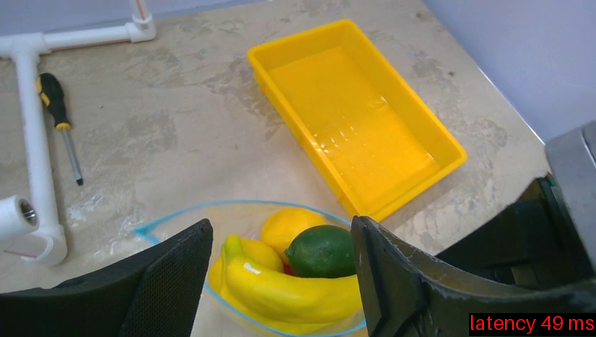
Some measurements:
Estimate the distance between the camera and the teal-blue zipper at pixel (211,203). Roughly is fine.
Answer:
About 47 centimeters
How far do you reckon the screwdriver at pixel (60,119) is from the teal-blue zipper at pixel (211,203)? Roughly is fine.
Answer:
About 27 centimeters
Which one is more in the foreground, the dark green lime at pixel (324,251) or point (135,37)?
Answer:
The dark green lime at pixel (324,251)
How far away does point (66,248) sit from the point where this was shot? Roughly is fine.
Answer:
About 39 centimeters
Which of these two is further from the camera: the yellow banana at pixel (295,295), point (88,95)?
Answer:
Point (88,95)
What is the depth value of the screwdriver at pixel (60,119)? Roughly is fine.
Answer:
About 46 centimeters
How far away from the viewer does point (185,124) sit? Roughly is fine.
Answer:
About 52 centimeters
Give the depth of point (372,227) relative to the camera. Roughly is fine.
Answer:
About 13 centimeters
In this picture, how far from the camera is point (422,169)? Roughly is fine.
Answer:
About 57 centimeters
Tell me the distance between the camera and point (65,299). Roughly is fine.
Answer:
About 5 centimeters
